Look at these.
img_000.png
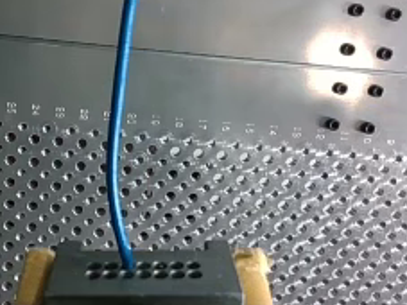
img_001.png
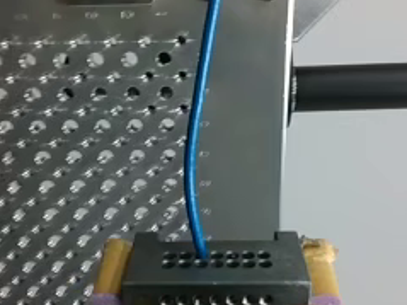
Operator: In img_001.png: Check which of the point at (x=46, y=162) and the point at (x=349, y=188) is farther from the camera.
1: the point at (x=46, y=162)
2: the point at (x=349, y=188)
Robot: 2
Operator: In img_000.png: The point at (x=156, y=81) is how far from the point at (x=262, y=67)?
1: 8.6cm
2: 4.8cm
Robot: 1
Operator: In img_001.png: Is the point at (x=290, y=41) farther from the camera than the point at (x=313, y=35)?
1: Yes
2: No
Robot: 2
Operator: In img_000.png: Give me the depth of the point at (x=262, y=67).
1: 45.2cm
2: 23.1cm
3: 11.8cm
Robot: 1
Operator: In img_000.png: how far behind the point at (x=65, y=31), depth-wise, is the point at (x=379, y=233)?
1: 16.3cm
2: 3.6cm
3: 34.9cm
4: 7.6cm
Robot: 4
